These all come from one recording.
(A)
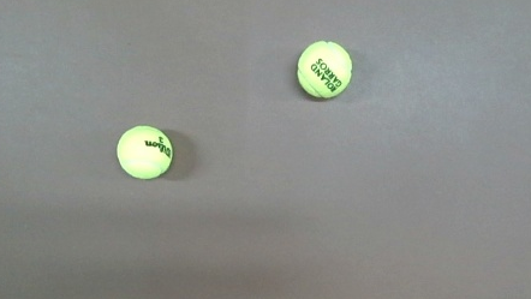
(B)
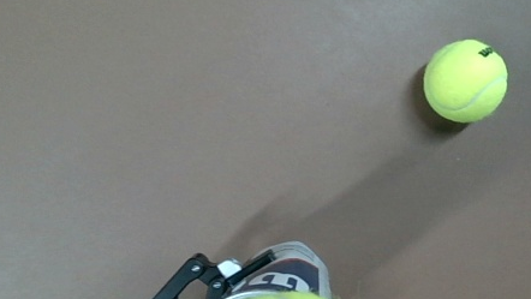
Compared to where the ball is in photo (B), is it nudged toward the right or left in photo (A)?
left

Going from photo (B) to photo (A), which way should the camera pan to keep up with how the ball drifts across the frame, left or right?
left

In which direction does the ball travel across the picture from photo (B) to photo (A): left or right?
left

